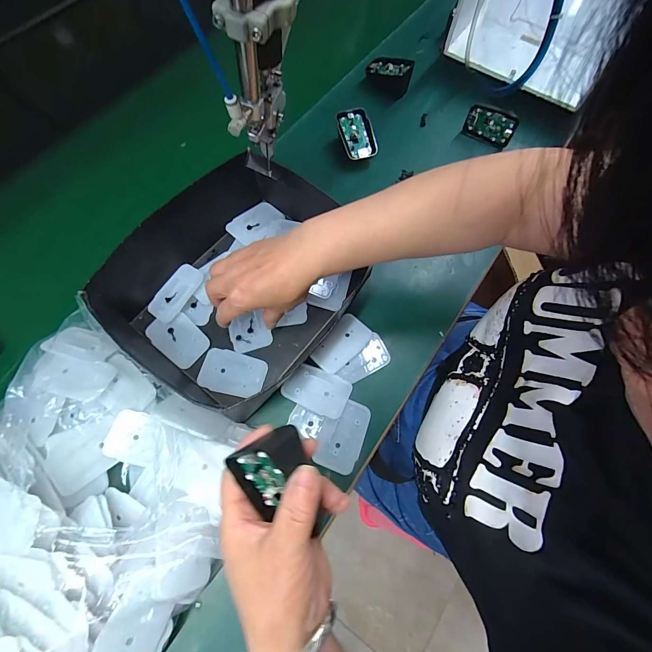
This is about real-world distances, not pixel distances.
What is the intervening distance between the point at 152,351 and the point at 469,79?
582 millimetres

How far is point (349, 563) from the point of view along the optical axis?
90.7cm

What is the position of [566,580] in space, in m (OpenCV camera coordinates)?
(0.124, 0.130, 0.174)

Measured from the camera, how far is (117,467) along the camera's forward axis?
1.106ft

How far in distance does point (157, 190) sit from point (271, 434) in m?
0.76

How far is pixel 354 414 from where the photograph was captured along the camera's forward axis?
0.36 m

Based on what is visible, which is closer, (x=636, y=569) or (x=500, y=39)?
(x=636, y=569)

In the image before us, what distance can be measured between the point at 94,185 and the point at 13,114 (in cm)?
16.2

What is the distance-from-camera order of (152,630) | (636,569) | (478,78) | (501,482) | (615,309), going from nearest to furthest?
(636,569) < (615,309) < (501,482) < (152,630) < (478,78)

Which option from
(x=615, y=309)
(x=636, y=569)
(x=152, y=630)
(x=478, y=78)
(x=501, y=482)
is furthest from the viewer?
(x=478, y=78)

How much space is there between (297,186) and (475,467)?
1.067ft

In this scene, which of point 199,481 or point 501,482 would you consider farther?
point 199,481

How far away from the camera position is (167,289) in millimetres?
399

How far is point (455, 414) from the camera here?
11.45 inches

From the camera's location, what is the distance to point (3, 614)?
0.25 metres

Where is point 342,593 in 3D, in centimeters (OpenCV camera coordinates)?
(4.5, 69.1, 89.3)

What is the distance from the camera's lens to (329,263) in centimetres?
28.0

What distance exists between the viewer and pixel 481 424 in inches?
10.83

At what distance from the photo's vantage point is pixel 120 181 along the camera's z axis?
29.55 inches

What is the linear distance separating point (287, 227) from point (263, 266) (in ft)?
0.50

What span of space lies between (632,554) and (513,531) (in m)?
0.07

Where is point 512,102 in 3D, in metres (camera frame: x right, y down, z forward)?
(0.275, -0.329, 0.481)

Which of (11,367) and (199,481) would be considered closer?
(199,481)
